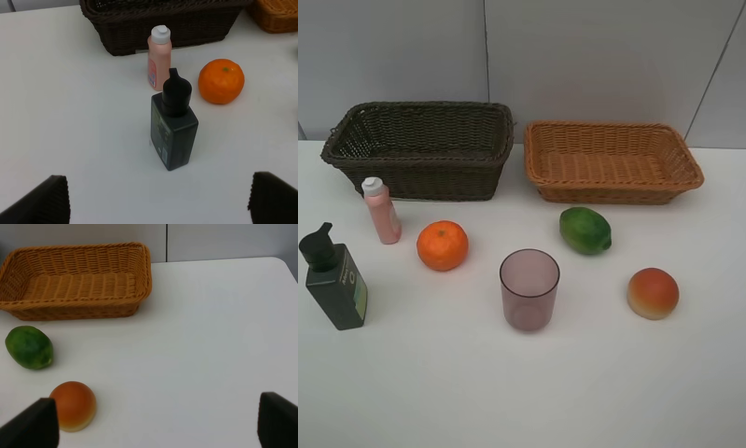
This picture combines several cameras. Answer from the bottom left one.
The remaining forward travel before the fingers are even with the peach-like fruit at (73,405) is 21.6 cm.
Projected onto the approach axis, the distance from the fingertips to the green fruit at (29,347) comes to 30.5 cm.
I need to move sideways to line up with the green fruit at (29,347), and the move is 17.8 cm to the left.
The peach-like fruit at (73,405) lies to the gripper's left.
